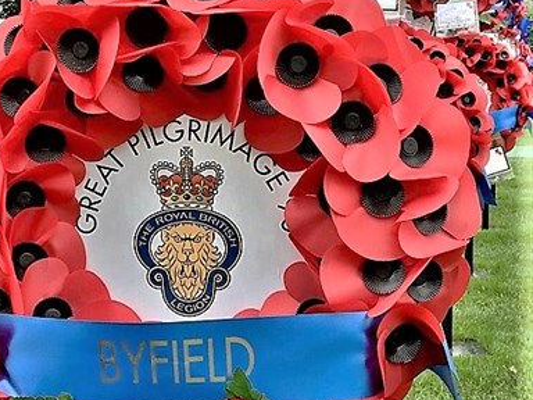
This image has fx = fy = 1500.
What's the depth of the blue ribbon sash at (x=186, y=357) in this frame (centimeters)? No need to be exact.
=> Around 110 centimeters.
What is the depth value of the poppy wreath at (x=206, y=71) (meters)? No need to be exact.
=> Roughly 1.09 meters from the viewpoint.
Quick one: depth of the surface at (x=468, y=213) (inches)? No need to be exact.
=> Depth: 44 inches.
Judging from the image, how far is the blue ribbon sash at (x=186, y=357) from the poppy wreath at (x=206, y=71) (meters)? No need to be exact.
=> roughly 0.21 meters
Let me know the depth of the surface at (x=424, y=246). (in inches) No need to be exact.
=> It's 43 inches away.
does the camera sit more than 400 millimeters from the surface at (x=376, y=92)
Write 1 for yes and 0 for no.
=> 1
